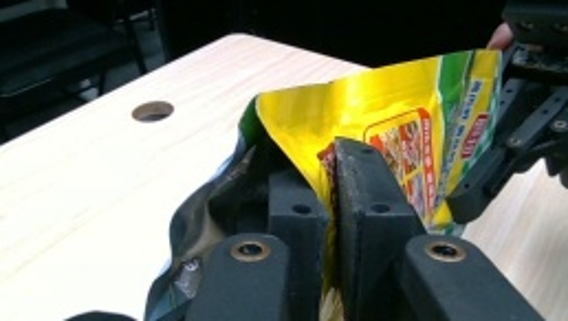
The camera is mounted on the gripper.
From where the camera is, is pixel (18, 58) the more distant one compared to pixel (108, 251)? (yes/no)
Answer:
Yes
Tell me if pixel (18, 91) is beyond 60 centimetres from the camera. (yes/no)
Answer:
Yes
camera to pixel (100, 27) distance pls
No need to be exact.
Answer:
134 centimetres
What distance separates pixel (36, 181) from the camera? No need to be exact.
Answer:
48 centimetres
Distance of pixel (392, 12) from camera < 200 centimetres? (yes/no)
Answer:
Yes
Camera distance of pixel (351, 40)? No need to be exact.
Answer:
135 centimetres
